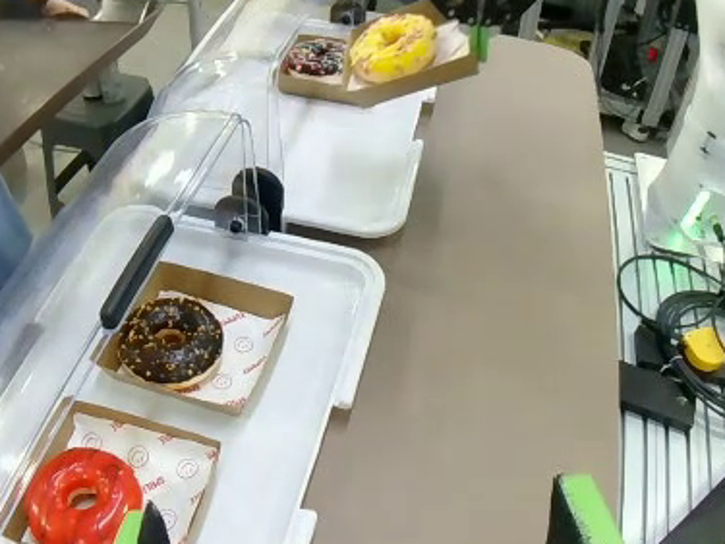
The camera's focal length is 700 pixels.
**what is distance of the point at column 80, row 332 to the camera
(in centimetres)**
39.3 centimetres.

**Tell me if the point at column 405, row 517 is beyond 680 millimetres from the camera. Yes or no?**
No.

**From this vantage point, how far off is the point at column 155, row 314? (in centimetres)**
60.2 centimetres.

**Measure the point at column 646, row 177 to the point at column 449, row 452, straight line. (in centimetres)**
74.6 centimetres.

